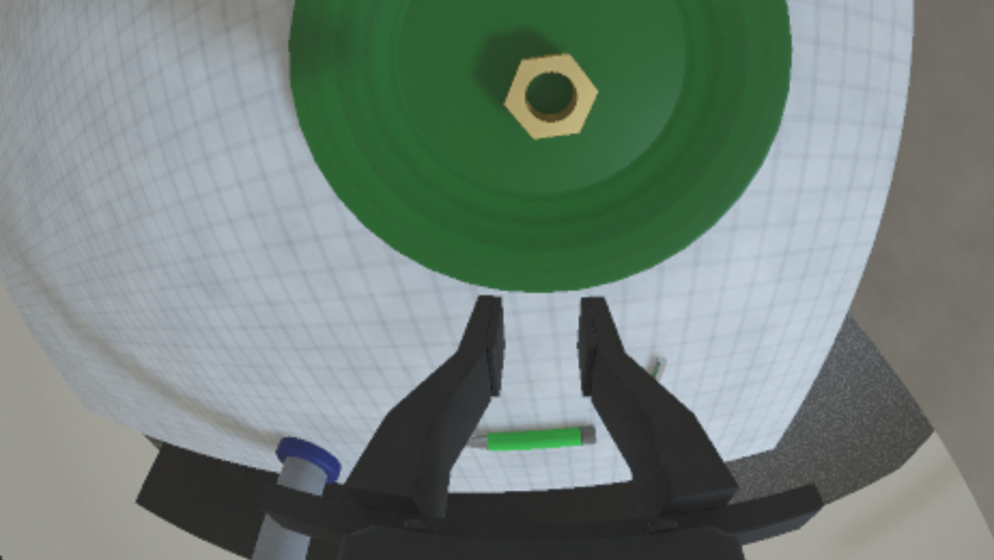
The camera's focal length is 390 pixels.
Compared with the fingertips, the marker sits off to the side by 1.0 cm left.
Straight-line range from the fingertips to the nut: 11.0 cm.
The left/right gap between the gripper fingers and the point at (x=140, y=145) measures 31.8 cm left.
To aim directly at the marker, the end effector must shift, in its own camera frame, down.
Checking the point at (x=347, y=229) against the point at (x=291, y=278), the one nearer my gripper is the point at (x=347, y=229).
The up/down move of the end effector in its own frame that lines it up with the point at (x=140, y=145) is 5.8 cm up.
